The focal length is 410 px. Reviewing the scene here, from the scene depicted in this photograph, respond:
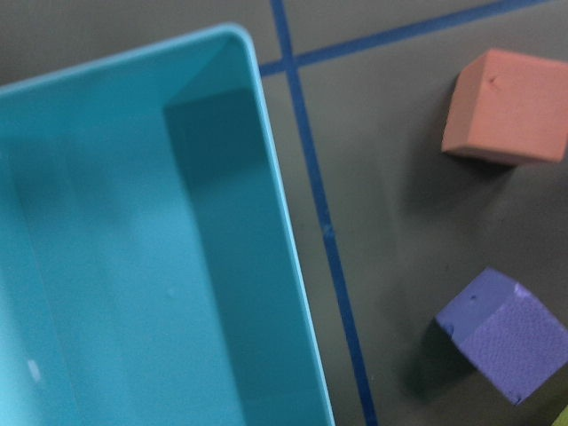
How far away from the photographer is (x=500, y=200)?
33.3 centimetres

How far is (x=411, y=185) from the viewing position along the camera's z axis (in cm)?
33.7

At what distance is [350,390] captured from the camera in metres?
0.355

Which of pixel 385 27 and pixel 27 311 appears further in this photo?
pixel 27 311

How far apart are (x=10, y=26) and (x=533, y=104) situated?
41.7cm

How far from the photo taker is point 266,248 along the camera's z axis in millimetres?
348

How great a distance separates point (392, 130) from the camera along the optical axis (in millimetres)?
334

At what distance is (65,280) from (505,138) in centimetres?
37.2

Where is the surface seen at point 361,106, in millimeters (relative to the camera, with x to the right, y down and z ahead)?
(62, -88, 333)

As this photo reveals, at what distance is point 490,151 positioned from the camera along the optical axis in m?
0.296

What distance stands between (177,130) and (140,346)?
0.627 feet

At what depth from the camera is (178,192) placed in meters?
0.348

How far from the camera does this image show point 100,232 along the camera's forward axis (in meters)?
0.356

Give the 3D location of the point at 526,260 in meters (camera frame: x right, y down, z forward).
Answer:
(0.198, 0.037, 0.336)

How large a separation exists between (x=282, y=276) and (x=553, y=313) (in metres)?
0.225

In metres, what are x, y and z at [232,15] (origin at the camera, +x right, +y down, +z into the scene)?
(-0.041, -0.161, 0.332)

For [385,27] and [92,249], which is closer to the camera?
[385,27]

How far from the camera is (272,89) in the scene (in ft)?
1.102

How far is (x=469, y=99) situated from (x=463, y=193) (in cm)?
7.6

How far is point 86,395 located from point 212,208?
20.6 centimetres

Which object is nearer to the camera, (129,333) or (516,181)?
(516,181)
